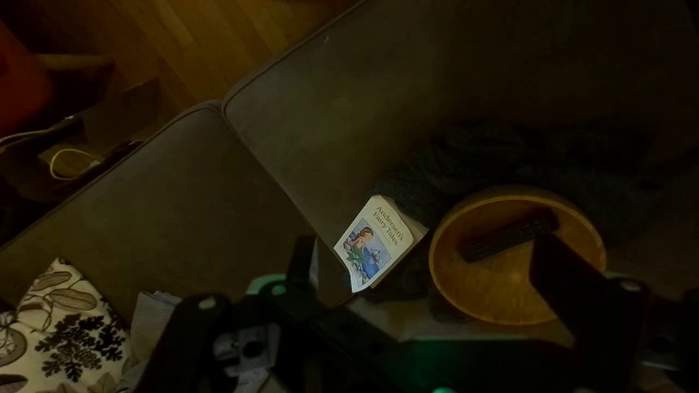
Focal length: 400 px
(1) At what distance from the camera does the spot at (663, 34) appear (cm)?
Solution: Roughly 65.8 cm.
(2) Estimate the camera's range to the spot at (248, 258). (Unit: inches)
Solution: Roughly 36.4 in.
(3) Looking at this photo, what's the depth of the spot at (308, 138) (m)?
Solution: Roughly 0.798 m.
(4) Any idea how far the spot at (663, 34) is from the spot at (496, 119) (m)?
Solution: Roughly 0.286 m.
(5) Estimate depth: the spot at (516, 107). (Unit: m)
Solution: Roughly 0.722 m.
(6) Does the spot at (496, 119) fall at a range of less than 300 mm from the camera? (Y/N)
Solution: N.
